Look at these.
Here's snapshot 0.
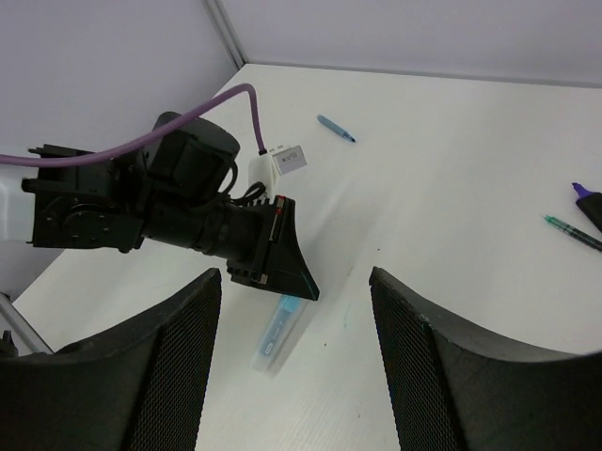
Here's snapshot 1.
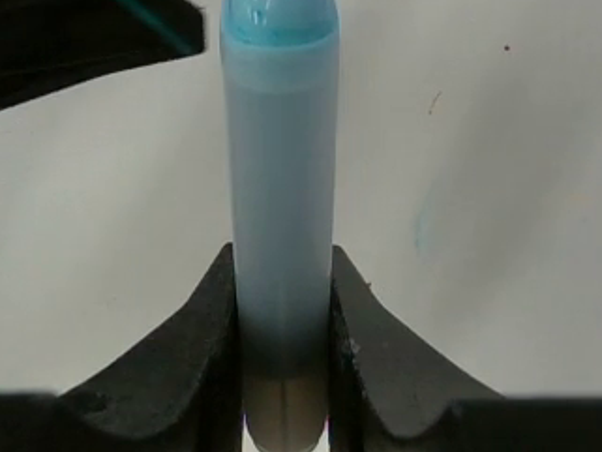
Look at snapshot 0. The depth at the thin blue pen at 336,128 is 62.7cm.
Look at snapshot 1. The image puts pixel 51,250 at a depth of 43.1cm.
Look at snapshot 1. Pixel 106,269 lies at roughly 41.3cm from the camera.
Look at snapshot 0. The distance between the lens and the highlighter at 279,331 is 44.6cm.
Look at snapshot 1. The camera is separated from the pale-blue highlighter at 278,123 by 8.7cm.
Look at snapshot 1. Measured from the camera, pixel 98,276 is 41.3cm away.
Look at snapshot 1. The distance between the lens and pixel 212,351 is 9.4cm.
